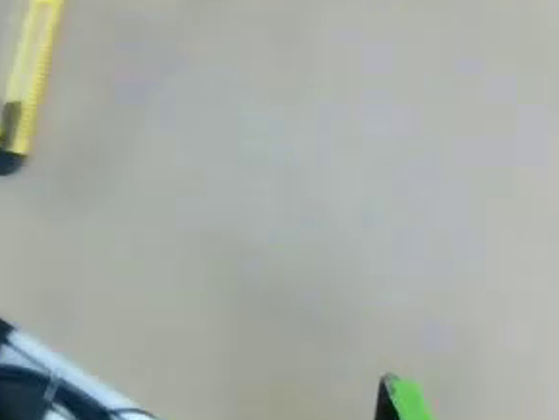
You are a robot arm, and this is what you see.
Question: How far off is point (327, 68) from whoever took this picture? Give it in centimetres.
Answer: 46 centimetres

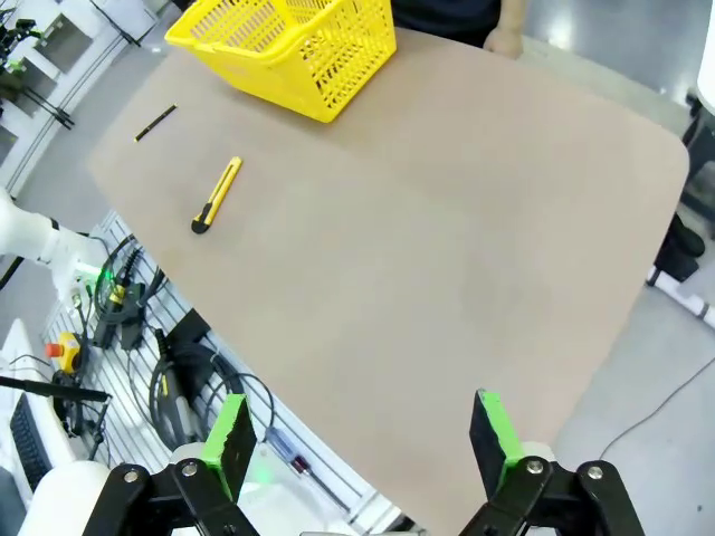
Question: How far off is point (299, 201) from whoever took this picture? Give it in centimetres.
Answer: 58 centimetres

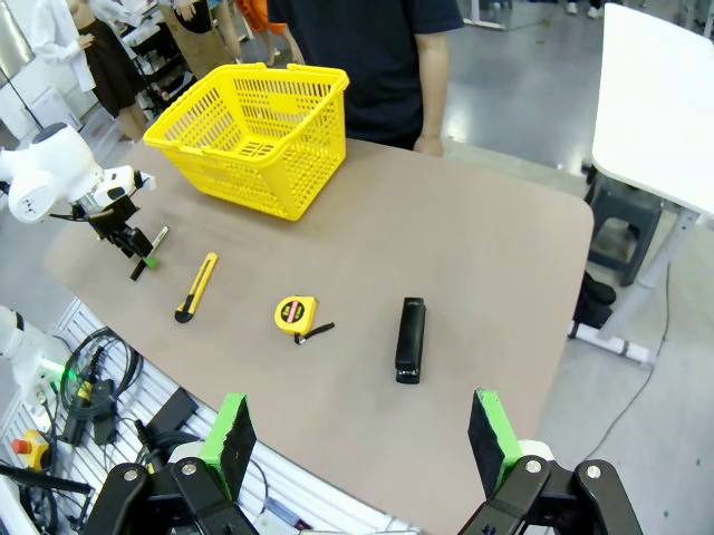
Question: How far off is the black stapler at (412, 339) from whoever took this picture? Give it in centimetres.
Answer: 53 centimetres

